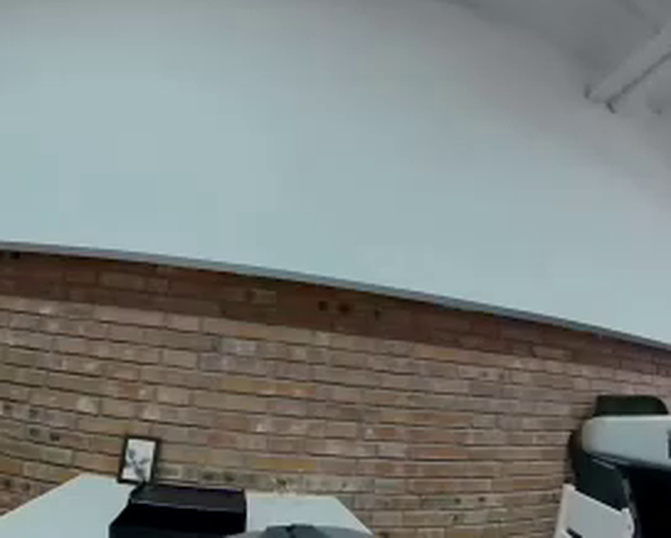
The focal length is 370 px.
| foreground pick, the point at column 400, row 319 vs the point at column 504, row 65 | point at column 400, row 319 |
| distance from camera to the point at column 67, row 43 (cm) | 116.6 |
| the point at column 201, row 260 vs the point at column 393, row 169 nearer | point at column 201, row 260 |
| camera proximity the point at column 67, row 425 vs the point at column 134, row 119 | point at column 67, row 425 |
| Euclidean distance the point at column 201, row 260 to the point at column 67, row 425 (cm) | 66.6 |
